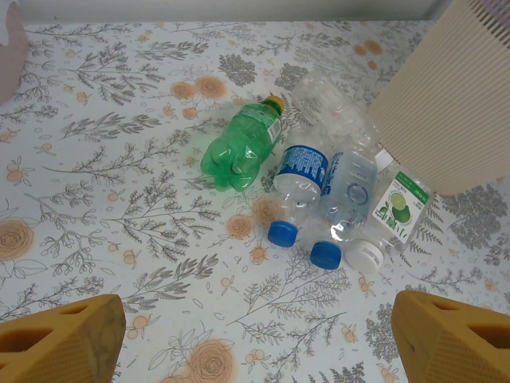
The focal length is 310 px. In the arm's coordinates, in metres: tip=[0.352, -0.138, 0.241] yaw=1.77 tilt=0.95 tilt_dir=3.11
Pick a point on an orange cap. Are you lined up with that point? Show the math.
Orange cap: pixel (276, 100)
Where the gripper would land, going straight down: (184, 337)
Gap right in the picture ≈ 0.092 m
Gap up in the picture ≈ 0.285 m
Picture right, in the arm's axes = (cos(yaw), sin(yaw)) = (cos(1.77), sin(1.77)) = (-0.198, 0.980)
Picture up, in the arm's axes = (-sin(yaw), cos(yaw)) = (-0.980, -0.198)
Move = gap right × picture right + gap up × picture up = 0.092 × (-0.198, 0.980) + 0.285 × (-0.980, -0.198) = (-0.298, 0.034) m
Target = tip + move = (0.352, -0.138) + (-0.298, 0.034) = (0.054, -0.104) m
Length of the move = √((-0.298)² + 0.034²) = 0.300 m
Lined up (within 0.02 m)? 0.300 ≥ 0.02, so no
